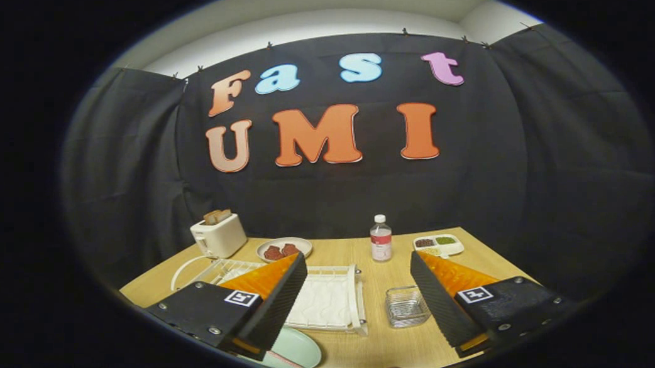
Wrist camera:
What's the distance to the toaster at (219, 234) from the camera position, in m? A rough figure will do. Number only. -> 0.66
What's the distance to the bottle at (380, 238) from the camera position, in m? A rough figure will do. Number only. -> 0.55
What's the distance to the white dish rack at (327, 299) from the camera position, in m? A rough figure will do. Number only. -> 0.42
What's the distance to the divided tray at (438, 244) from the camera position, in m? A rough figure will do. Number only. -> 0.61
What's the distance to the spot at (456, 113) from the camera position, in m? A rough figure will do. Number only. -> 0.69
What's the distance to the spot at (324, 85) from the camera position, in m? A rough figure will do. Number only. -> 0.79
